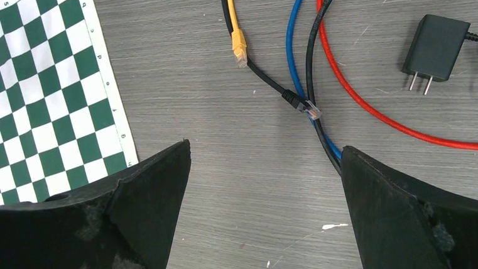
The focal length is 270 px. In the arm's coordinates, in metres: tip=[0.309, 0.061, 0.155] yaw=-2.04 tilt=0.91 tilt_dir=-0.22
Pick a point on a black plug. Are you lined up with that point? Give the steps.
Black plug: pixel (441, 31)
Where the gripper would land if lowered vertically: (306, 134)
Error right in the image ≈ 0.117 m
Error up in the image ≈ 0.088 m
Image right, in the arm's axes = (cos(yaw), sin(yaw)) = (cos(-2.04), sin(-2.04)) = (-0.452, -0.892)
Image up, in the arm's axes = (-sin(yaw), cos(yaw)) = (0.892, -0.452)
Move = error right × image right + error up × image up = 0.117 × (-0.452, -0.892) + 0.088 × (0.892, -0.452) = (0.026, -0.144) m
Target = tip + move = (0.309, 0.061) + (0.026, -0.144) = (0.335, -0.083) m
Distance to move = √(0.026² + (-0.144)²) = 0.146 m
Lined up (within 0.02 m)? 0.146 ≥ 0.02, so no
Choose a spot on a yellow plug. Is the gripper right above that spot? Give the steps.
Yellow plug: pixel (237, 34)
Where the gripper would land if lowered vertically: (306, 134)
Error right in the image ≈ -0.069 m
Error up in the image ≈ 0.104 m
Image right, in the arm's axes = (cos(yaw), sin(yaw)) = (cos(-2.04), sin(-2.04)) = (-0.452, -0.892)
Image up, in the arm's axes = (-sin(yaw), cos(yaw)) = (0.892, -0.452)
Move = error right × image right + error up × image up = -0.069 × (-0.452, -0.892) + 0.104 × (0.892, -0.452) = (0.124, 0.015) m
Target = tip + move = (0.309, 0.061) + (0.124, 0.015) = (0.433, 0.076) m
Distance to move = √(0.124² + 0.015²) = 0.125 m
Lined up (within 0.02 m)? 0.125 ≥ 0.02, so no
